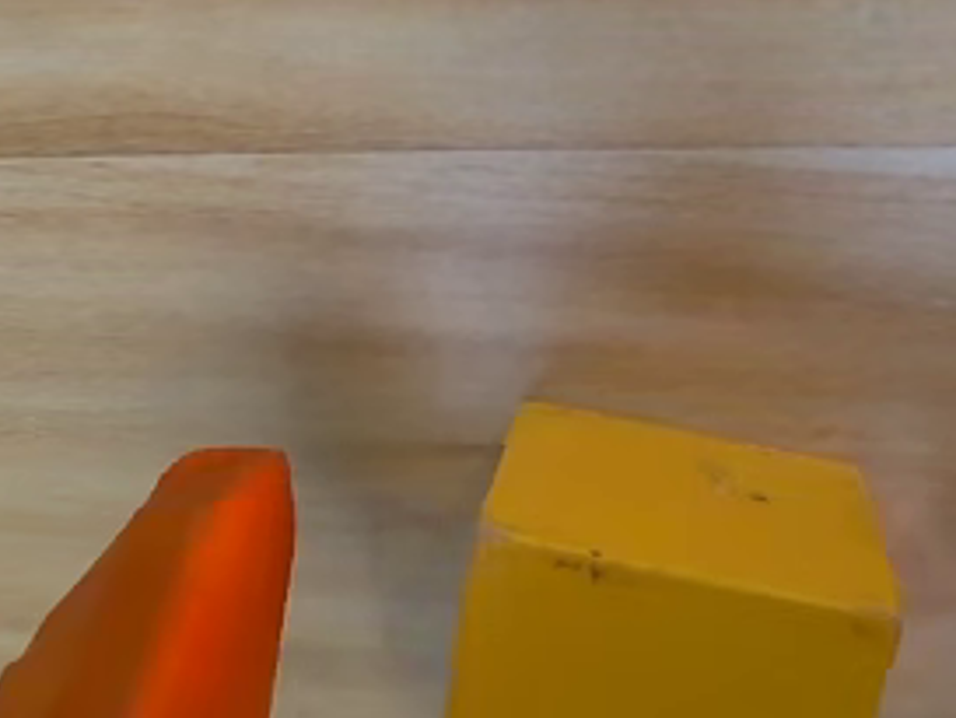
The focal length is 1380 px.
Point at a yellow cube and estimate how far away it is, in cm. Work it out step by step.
Pixel: (681, 632)
Endpoints: (468, 597), (880, 679)
Apparent size = √((880 − 468)² + (679 − 597)²) = 420 px
Physical size ≈ 3.7 cm
Distance from the camera = focal length × physical size / apparent size = 1380 × 3.7 / 420 = 12.2 cm
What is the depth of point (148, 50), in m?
0.151
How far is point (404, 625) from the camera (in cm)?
17.0
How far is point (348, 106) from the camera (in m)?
0.152
